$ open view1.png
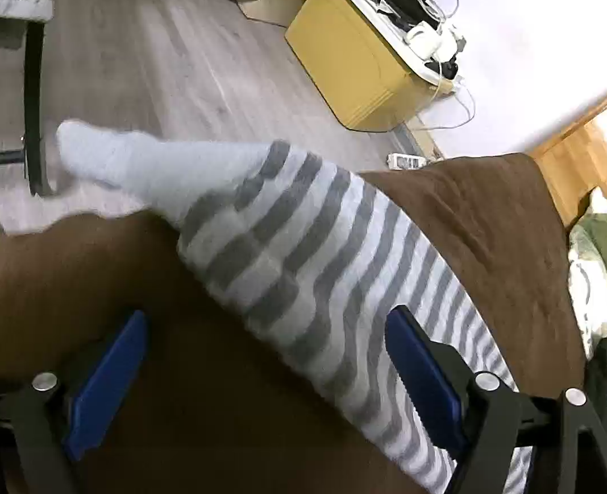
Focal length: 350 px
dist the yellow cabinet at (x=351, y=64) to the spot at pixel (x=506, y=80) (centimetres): 56.6
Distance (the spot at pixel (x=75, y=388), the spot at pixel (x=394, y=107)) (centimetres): 110.3
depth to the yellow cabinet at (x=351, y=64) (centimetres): 94.3
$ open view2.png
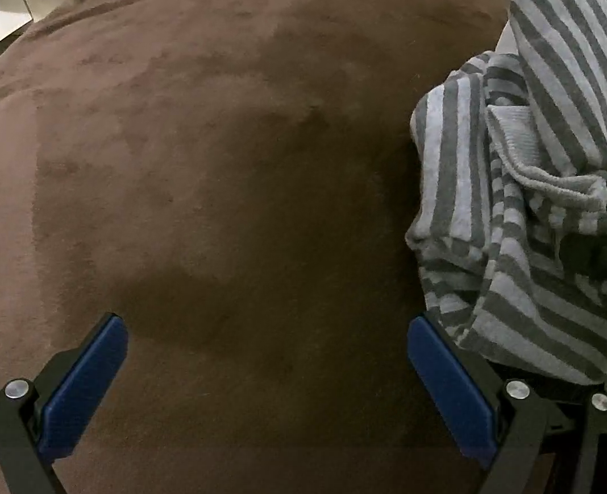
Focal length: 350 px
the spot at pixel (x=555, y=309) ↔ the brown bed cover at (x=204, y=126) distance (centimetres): 22.5
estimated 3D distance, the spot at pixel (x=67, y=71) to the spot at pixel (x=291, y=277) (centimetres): 22.4
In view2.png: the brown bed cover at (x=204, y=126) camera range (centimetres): 18.7
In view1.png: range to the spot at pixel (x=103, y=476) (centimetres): 7.4
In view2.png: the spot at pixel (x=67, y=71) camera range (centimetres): 19.3
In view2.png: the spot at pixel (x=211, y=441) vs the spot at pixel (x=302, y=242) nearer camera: spot at pixel (x=211, y=441)
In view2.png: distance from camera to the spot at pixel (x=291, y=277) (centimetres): 16.0
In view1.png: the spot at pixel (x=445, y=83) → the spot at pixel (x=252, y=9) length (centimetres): 71.0
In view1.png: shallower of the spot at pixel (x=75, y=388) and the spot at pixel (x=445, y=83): spot at pixel (x=75, y=388)
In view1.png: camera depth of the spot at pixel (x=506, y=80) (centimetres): 95.9
